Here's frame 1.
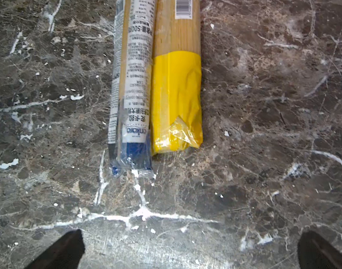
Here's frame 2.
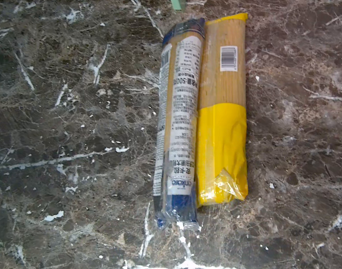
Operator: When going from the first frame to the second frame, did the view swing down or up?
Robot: Up.
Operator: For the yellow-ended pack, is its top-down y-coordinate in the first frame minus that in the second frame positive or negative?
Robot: Negative.
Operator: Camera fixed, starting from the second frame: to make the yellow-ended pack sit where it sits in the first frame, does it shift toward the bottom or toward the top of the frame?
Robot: Toward the top.
